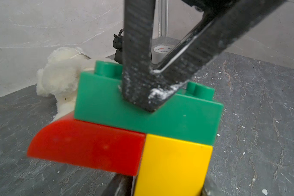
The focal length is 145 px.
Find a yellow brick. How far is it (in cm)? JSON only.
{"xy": [172, 176], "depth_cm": 6.9}
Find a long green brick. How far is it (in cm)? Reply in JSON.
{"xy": [147, 120], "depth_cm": 6.5}
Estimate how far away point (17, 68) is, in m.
0.402
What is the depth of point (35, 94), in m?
0.373
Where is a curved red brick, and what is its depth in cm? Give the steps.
Location: (89, 144)
Edge pixels: (38, 132), (142, 151)
Apparent size = sqrt((142 - 38)**2 + (151 - 132)**2) = 106 px
True size ~ 4.5 cm
Distance from the camera = focal length * true size / apparent size = 145 * 4.5 / 106 = 6.2 cm
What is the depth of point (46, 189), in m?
0.203
